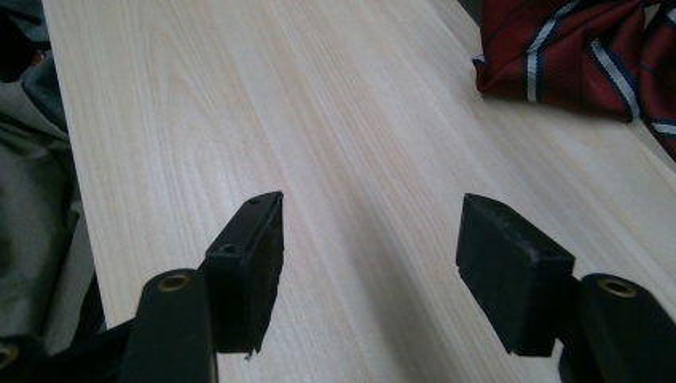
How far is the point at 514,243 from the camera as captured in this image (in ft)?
0.245

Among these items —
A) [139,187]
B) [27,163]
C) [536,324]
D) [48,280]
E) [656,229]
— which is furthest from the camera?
[27,163]

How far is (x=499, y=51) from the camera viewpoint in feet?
0.487

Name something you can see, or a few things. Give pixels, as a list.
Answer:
- red striped bow tie [574, 51]

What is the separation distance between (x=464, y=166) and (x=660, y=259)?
0.082 m

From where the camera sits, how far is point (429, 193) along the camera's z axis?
0.158 m

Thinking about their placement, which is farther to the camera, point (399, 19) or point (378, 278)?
point (399, 19)

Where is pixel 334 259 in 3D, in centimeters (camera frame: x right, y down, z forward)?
(-0.1, 3.0, 15.6)

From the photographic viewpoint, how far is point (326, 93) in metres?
0.180

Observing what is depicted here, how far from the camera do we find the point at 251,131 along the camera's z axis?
0.594ft

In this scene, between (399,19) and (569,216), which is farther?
(399,19)

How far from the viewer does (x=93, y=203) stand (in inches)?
7.25

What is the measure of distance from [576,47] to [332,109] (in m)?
0.108

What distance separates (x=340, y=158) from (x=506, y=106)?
0.271 ft

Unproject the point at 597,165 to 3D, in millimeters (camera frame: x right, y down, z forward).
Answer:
(114, -12, 150)

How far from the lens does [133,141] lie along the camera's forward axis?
0.629 feet

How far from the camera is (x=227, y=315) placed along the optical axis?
0.072m

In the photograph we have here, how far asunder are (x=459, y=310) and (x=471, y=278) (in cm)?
5.4
